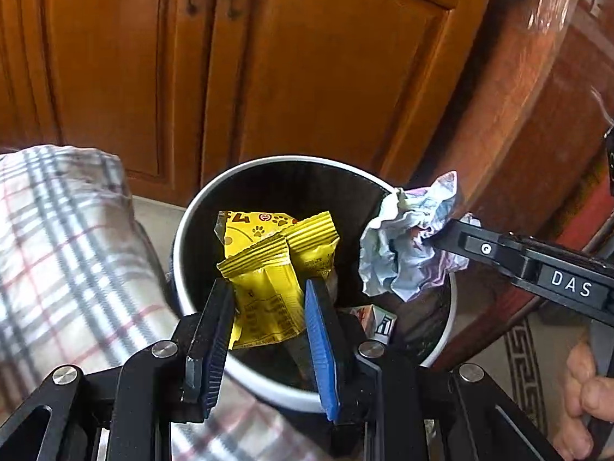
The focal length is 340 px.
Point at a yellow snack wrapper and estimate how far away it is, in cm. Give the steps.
Pixel: (269, 295)
Edges: (255, 243), (269, 344)
Size in pixels = √((269 - 255)² + (344 - 243)²) = 102 px
Actual size ≈ 4.1 cm
Depth = focal length × actual size / size in pixels = 340 × 4.1 / 102 = 13.7 cm
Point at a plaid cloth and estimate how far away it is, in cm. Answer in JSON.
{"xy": [32, 238], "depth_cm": 19.7}
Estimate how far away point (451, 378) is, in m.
0.06
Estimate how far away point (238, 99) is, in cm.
61.7
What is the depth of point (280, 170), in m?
0.29
